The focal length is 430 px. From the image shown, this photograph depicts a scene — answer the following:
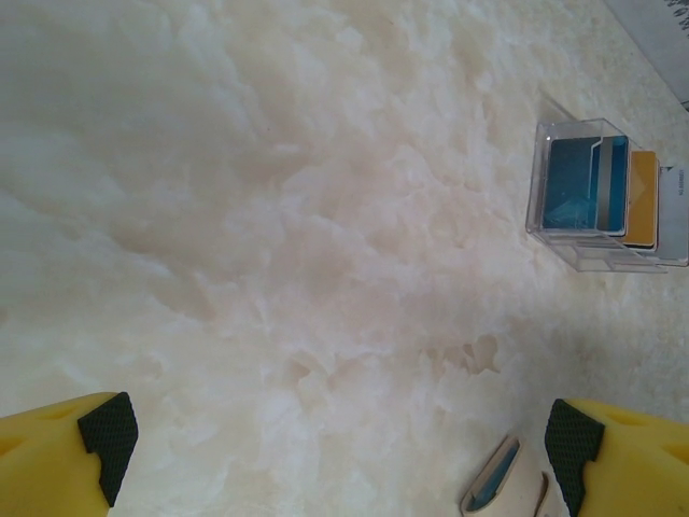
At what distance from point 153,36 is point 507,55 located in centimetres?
29.0

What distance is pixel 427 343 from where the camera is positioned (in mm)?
259

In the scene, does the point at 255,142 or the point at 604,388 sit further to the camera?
the point at 604,388

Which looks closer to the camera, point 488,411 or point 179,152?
point 179,152

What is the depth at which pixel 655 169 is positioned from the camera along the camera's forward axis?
33.9 centimetres

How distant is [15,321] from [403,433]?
0.192m

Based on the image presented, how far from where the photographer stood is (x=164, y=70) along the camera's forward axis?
0.175m

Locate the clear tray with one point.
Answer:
(668, 232)

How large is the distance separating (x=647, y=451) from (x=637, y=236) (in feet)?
1.076

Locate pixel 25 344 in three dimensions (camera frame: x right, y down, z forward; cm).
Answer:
(-10.4, 2.7, 13.9)

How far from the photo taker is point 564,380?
35.9cm

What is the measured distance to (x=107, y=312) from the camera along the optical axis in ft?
0.508

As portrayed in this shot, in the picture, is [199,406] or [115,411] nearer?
[115,411]

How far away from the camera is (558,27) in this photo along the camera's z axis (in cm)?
41.5

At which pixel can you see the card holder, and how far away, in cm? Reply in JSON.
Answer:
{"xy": [506, 487], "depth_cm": 29.4}

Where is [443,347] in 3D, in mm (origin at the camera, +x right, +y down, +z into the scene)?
(67, 54, 267)

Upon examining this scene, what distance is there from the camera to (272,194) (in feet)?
0.662

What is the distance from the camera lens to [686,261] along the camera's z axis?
32.7cm

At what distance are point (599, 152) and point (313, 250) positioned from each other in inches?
10.60
